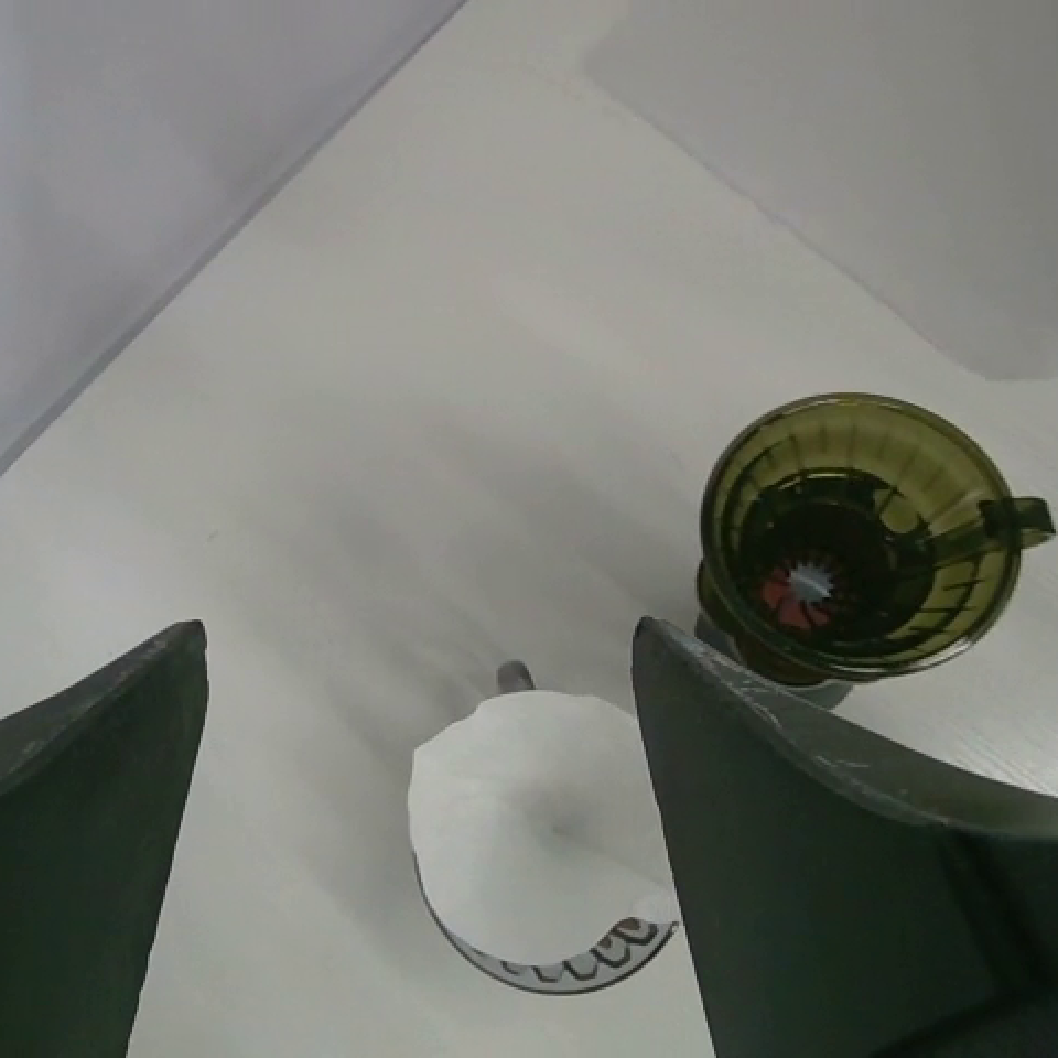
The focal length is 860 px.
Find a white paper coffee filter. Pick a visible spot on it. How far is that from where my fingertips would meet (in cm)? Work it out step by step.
Where the fingertips would meet: at (417, 638), depth ≈ 14.9 cm
White paper coffee filter: at (536, 825), depth ≈ 38.2 cm
Forward = object depth − fingertip depth = 38.2 − 14.9 = 23.3 cm
Right of the fingertips ≈ 5.0 cm
Down from the fingertips ≈ 11.1 cm
Total distance = √(forward² + right² + down²) = √(23.3² + 5.0² + 11.1²) = 26.3 cm
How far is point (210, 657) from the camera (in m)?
0.573
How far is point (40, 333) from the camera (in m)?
0.641
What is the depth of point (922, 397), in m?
0.520
